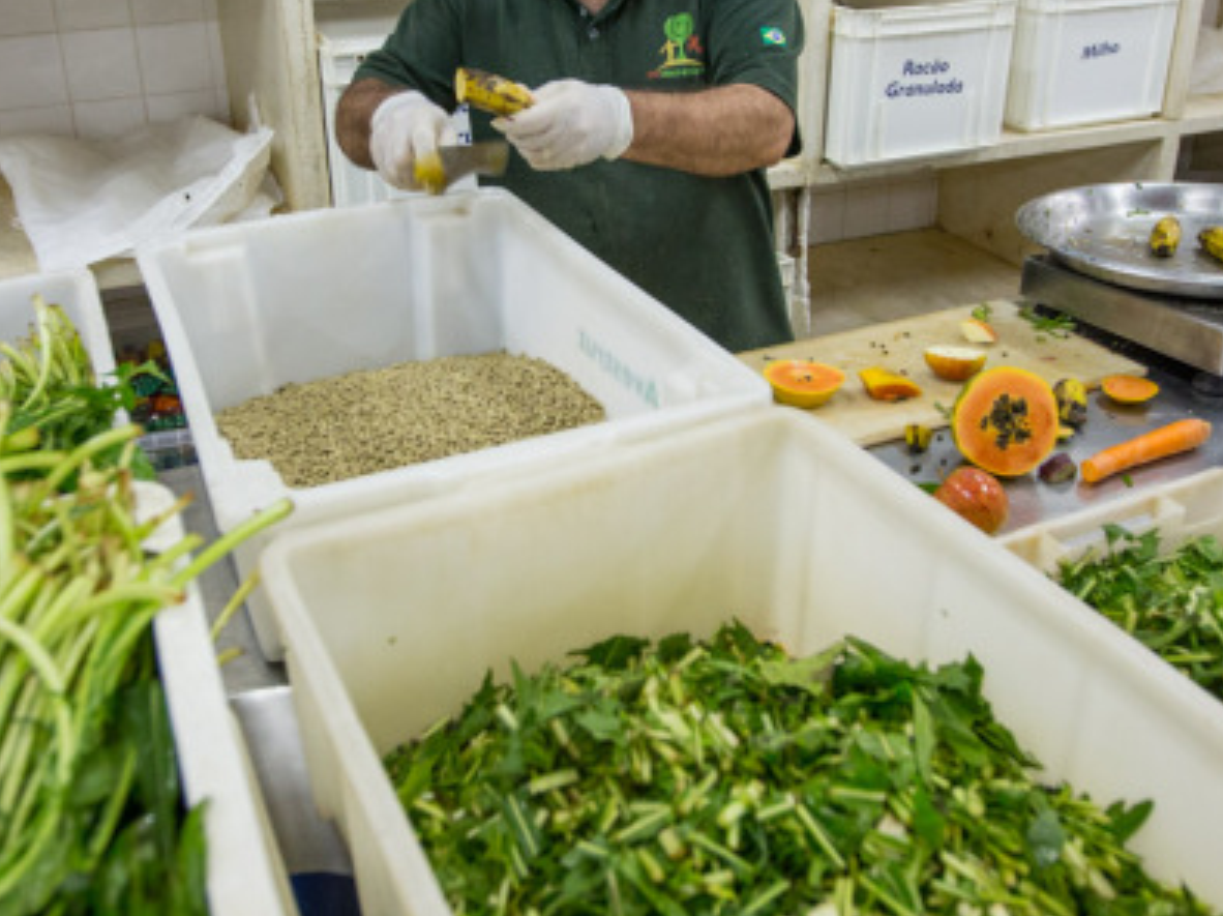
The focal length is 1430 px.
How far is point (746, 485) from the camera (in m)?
0.907
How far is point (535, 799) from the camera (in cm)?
73.4
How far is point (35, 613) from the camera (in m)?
0.661
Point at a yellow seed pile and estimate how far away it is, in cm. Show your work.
Location: (405, 414)
Edges: (228, 439), (597, 402)
Size in pixels = √((597 − 228)² + (439 − 402)²) = 371 px
True size ≈ 28.5 cm
Distance from the camera = focal length × true size / size in pixels = 1430 × 28.5 / 371 = 109.9 cm
